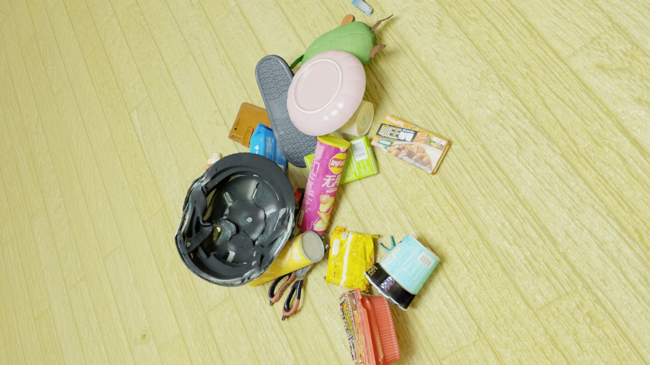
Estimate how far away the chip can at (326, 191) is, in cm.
101.0
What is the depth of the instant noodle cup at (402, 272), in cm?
90.9
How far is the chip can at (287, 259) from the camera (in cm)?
104.2
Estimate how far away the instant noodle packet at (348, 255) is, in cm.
99.6
